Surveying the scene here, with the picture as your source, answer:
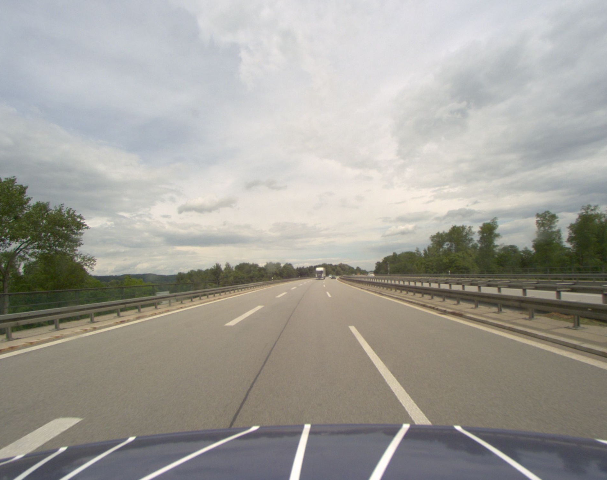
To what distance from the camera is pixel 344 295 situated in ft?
69.7

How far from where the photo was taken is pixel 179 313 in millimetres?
12871

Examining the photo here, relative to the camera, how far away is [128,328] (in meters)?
9.78

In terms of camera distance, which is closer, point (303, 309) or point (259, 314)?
point (259, 314)

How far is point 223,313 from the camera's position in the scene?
41.7ft

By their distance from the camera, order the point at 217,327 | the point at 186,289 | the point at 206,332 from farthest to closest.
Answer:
the point at 186,289
the point at 217,327
the point at 206,332

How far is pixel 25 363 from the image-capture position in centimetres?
566

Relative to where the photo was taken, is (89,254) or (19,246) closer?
(19,246)

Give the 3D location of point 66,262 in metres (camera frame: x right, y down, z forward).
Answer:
(-45.91, 4.62, 57.18)

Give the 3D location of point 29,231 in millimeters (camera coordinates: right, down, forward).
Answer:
(-43244, -1062, 47323)

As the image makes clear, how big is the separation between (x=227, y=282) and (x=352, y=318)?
63.9 feet

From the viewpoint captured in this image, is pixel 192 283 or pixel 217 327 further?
pixel 192 283

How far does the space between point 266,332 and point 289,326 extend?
1.14 m

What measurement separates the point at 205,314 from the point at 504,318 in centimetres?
1118

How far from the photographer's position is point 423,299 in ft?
49.7

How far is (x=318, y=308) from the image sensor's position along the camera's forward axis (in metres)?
14.0

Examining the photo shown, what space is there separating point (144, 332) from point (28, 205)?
177ft

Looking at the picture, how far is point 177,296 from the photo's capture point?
49.5 feet

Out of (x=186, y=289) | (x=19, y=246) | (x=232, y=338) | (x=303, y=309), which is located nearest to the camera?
(x=232, y=338)

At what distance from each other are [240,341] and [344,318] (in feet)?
15.6

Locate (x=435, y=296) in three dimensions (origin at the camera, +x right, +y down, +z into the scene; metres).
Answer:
(5.92, 2.54, 12.77)

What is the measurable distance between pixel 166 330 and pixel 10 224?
162ft

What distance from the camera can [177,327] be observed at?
9455 mm
